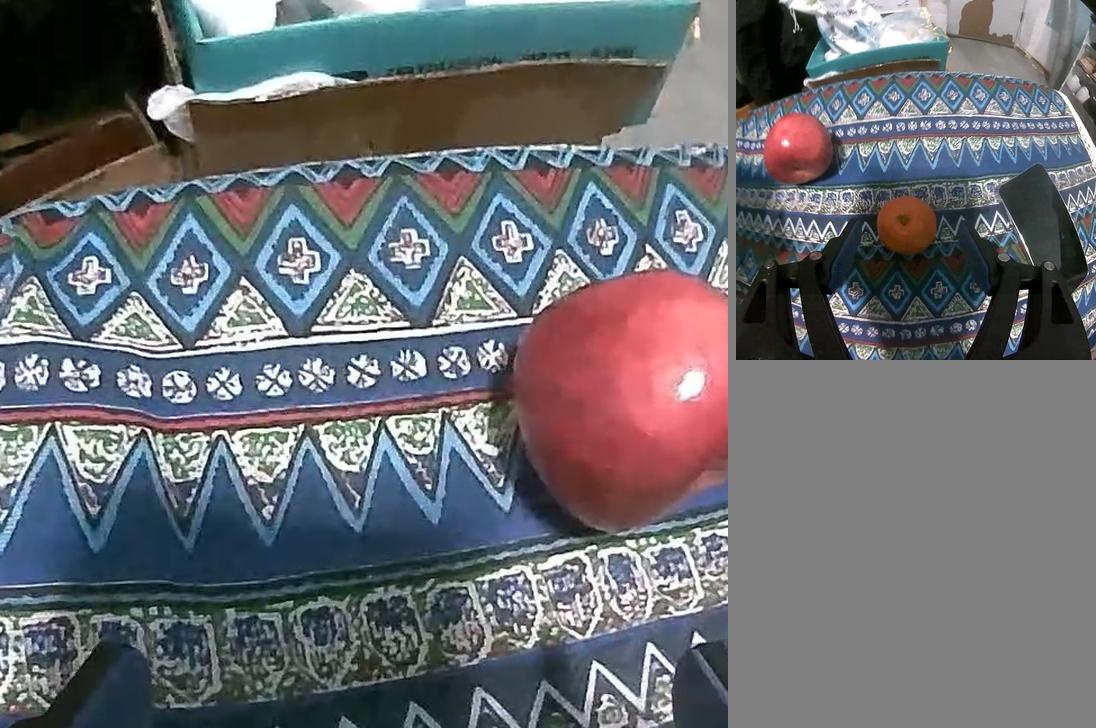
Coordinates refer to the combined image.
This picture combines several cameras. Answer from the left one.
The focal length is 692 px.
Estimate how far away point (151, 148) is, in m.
0.533
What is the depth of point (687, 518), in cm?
20.7
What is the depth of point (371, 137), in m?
0.412
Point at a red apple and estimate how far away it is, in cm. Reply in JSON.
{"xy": [650, 400], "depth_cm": 15.0}
